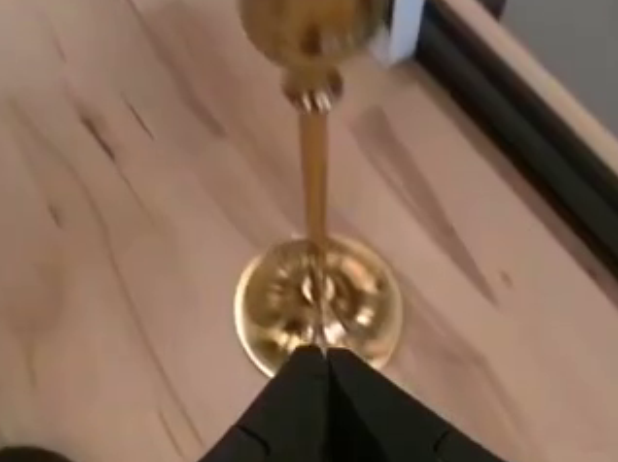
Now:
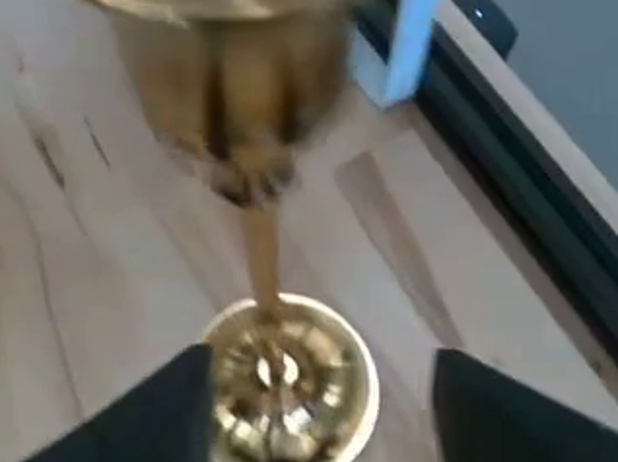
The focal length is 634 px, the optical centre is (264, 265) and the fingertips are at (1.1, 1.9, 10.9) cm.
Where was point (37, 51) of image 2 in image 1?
[78, 46]
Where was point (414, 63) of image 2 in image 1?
[413, 27]
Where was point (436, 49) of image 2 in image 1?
[433, 13]
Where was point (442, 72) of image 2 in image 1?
[440, 32]
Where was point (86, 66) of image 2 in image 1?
[123, 55]
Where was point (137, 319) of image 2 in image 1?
[189, 264]
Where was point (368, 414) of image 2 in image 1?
[396, 328]
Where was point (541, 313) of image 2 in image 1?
[541, 232]
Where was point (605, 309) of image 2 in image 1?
[596, 224]
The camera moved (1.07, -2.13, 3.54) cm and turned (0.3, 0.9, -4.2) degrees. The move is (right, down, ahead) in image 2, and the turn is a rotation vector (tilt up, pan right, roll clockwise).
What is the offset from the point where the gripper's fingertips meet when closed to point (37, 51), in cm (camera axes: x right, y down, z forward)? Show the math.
Same point in image 1: (78, 46)
Lens distortion: small
With the camera's turn undone = (78, 46) rotated by (-0.3, -0.9, 4.2) degrees = (84, 35)
Parallax in x = 84 - 37 = 47 px
Pixels from centre = 84 - 264 = -180 px
Depth = (focal length * move right - pixels from centre * move ahead) / parallax = (634 * 1.07 - (-180) * 3.54) / 47 = (678.38 - (-637.2)) / 47 = 1315.58 / 47 = 28.0 cm
Right of the camera = (x - centre x) * depth / focal length = (37 - 264) * 28.0 / 634 = -10.0 cm
Down from the camera = (y - centre y) * depth / focal length = (51 - 265) * 28.0 / 634 = -9.5 cm
Offset = (right, down, depth) - fingertips = (-10.0, -9.5, 28.0) - (1.1, 1.9, 10.9) = (-11.1, -11.4, 17.1) cm
Would closing now pinch that exact spot? no
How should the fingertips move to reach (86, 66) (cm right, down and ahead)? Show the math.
Same point in image 1: (123, 55)
Lens distortion: small
With the camera's turn undone = (123, 55) rotated by (-0.3, -0.9, 4.2) degrees = (128, 48)
Parallax in x = 128 - 86 = 42 px
Pixels from centre = 128 - 264 = -136 px
Depth = (focal length * move right - pixels from centre * move ahead) / parallax = (634 * 1.07 - (-136) * 3.54) / 42 = (678.38 - (-481.44)) / 42 = 1159.82 / 42 = 27.6 cm
Right of the camera = (x - centre x) * depth / focal length = (86 - 264) * 27.6 / 634 = -7.7 cm
Down from the camera = (y - centre y) * depth / focal length = (66 - 265) * 27.6 / 634 = -8.7 cm
Offset = (right, down, depth) - fingertips = (-7.7, -8.7, 27.6) - (1.1, 1.9, 10.9) = (-8.8, -10.6, 16.7) cm
Would closing now pinch that exact spot? no
